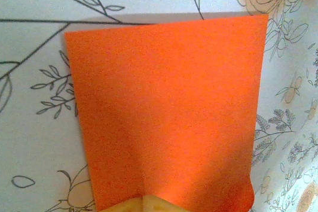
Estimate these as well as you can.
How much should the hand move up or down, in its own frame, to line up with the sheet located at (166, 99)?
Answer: According to the wrist camera, the sheet located at (166, 99) sits relative to the claw's center line at 4.2 cm up.
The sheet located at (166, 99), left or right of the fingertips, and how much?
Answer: With respect to the gripper tips, the lateral displacement of the sheet located at (166, 99) is 0.9 cm right.
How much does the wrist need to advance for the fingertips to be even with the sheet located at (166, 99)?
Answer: Counting only the direction the gripper points, the sheet located at (166, 99) is ahead of the jaw tips by 1.1 cm.
